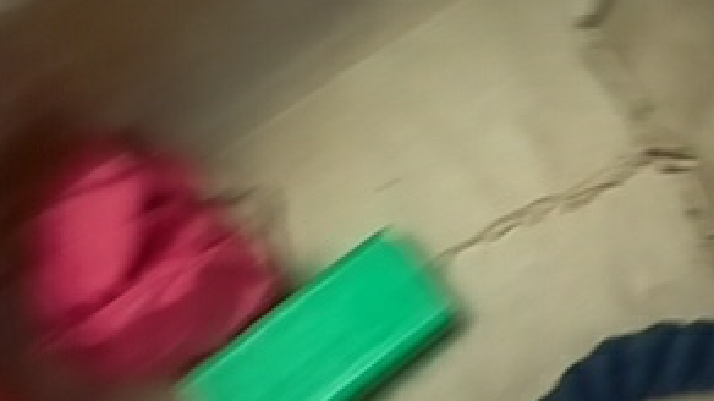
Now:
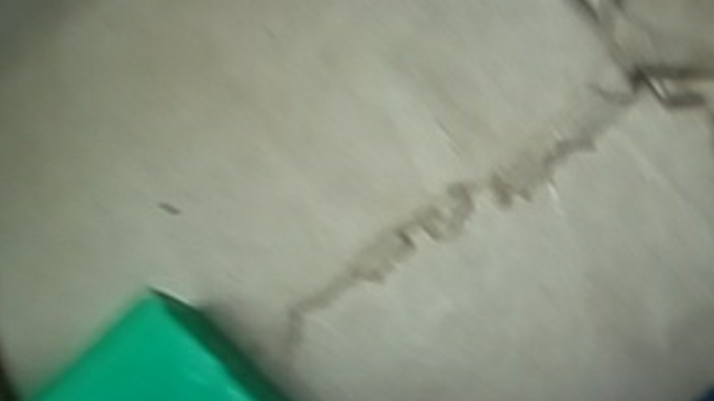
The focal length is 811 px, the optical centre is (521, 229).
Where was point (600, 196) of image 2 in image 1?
[620, 213]
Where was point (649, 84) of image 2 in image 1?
[656, 158]
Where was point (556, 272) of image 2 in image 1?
[591, 250]
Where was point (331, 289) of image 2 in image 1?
[471, 240]
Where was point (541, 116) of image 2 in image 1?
[596, 165]
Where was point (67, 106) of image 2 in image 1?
[337, 118]
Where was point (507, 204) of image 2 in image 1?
[571, 210]
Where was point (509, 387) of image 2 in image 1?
[557, 306]
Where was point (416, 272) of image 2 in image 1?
[517, 239]
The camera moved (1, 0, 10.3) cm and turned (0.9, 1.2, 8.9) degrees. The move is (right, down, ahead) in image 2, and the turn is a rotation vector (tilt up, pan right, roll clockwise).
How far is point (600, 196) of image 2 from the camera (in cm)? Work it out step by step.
In image 1: (620, 213)
Lens distortion: small
Corrected for the turn = (620, 213) rotated by (-0.9, -1.2, -8.9) degrees = (600, 212)
Shift in y = 212 − 196 = 16 px
Pixels from centre = 212 − 229 = -17 px
Depth = (focal length × move down − pixels from centre × move ahead) / shift = (811 × 0 − (-17) × 10.3) / 16 = (0 − (-175.1)) / 16 = 175.1 / 16 = 10.9 cm
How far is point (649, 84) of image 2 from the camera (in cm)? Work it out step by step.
In image 1: (656, 158)
Lens distortion: small
Corrected for the turn = (656, 158) rotated by (-0.9, -1.2, -8.9) degrees = (627, 152)
Shift in y = 152 − 84 = 68 px
Pixels from centre = 152 − 229 = -77 px
Depth = (focal length × move down − pixels from centre × move ahead) / shift = (811 × 0 − (-77) × 10.3) / 68 = (0 − (-793.1)) / 68 = 793.1 / 68 = 11.7 cm
